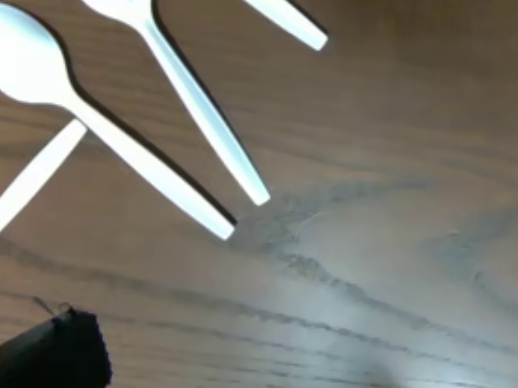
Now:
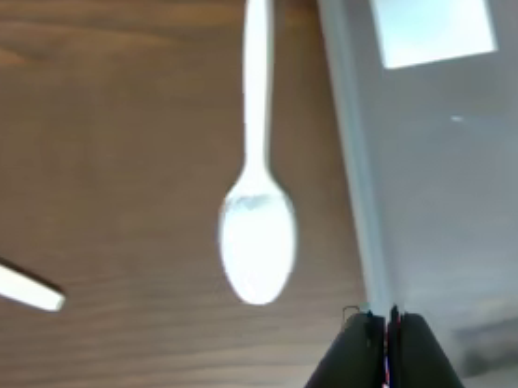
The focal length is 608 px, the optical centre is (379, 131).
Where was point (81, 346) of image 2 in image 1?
[335, 93]
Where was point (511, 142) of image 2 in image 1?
out of view
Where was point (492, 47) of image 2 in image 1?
out of view
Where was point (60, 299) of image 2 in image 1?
[326, 41]
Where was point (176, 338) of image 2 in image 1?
[429, 111]
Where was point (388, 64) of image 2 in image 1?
out of view
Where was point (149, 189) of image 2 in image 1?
out of view
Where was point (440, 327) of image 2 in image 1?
out of view
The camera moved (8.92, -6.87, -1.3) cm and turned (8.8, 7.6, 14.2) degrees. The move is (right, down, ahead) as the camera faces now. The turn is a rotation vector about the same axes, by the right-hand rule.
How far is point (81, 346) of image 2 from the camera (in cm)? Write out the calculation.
In image 1: (335, 93)
Lens distortion: small
Corrected for the turn = (335, 93) rotated by (-8.8, -7.6, -14.2) degrees = (256, 208)
Parallax in x = 256 − 81 = 175 px
Pixels from centre = 256 − 379 = -123 px
Depth = (focal length × move right − pixels from centre × move ahead) / parallax = (608 × 8.92 − (-123) × (-1.3)) / 175 = (5423.36 − 159.9) / 175 = 5263.46 / 175 = 30.1 cm
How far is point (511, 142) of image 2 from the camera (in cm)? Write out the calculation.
In image 1: out of view, so can't triangulate
Estimated depth ≈ 32.0 cm
